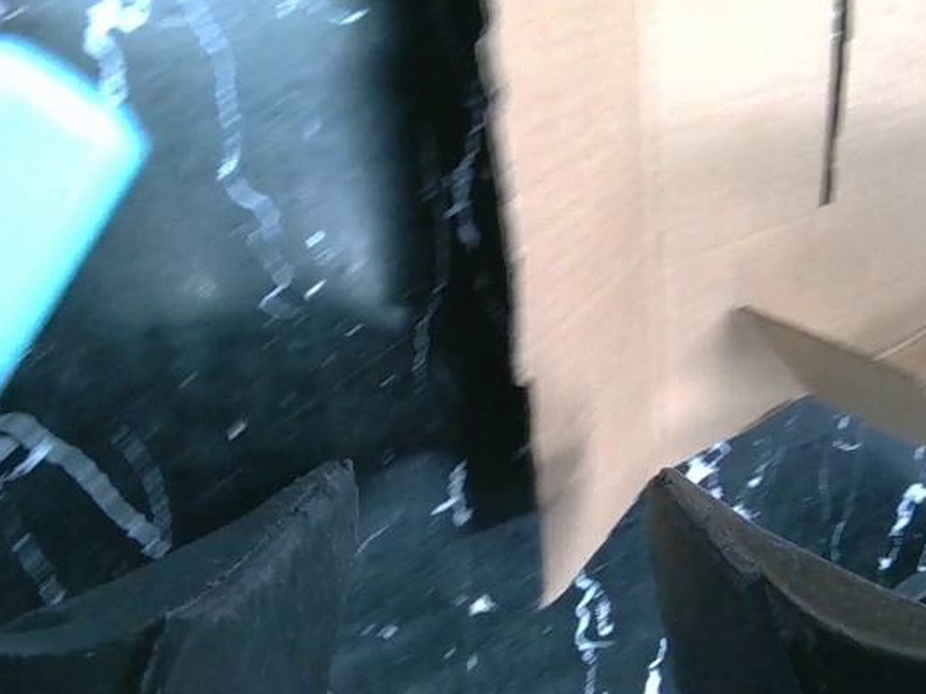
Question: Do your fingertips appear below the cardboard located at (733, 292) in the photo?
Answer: Yes.

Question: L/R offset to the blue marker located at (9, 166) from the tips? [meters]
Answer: About 0.060 m left, I think.

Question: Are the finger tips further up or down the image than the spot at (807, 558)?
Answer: The finger tips are further up in the image.

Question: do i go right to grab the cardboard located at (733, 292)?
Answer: Yes.

